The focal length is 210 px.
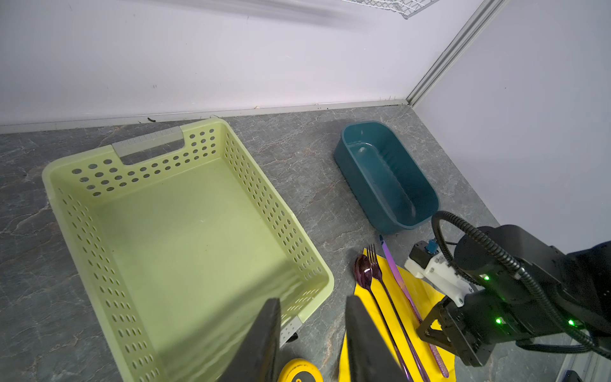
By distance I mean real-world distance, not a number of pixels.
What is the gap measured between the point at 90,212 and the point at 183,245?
12.1 cm

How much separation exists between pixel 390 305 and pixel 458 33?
744mm

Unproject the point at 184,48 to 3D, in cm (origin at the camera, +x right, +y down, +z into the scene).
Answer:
(-20.8, -21.8, 35.6)

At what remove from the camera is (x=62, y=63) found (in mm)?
301

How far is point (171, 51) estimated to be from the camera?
1.152ft

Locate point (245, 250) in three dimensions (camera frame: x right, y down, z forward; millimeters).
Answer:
(-100, 91, 337)

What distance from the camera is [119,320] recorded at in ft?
0.688

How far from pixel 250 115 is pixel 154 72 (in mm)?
181

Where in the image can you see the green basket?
(49, 172)

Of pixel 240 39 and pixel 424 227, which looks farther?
pixel 424 227

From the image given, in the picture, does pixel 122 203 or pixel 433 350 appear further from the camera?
pixel 433 350

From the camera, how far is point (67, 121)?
1.153 feet

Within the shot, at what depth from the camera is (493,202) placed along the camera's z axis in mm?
655

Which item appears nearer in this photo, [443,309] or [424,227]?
[443,309]

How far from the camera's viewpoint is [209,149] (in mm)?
366

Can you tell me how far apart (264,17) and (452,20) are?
542 mm

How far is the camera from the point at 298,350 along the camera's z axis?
0.984 ft

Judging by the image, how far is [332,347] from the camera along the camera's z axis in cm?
31.6
